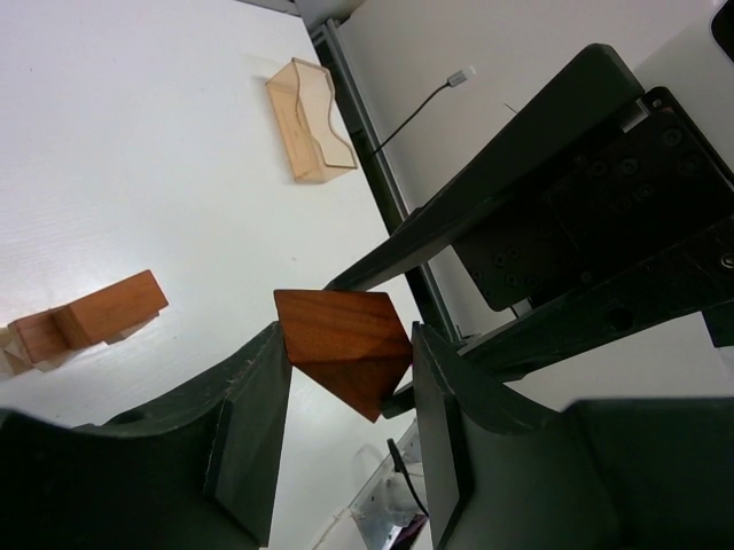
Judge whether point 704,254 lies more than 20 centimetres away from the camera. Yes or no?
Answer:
No
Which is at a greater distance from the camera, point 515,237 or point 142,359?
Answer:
Point 142,359
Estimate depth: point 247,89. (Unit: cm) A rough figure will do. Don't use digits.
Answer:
Sixty-two centimetres
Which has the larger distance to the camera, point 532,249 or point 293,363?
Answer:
Point 532,249
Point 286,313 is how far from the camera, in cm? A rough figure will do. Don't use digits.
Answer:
Fourteen centimetres
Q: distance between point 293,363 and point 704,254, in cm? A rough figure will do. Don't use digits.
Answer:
Thirteen centimetres
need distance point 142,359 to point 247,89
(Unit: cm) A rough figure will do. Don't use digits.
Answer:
Thirty-nine centimetres
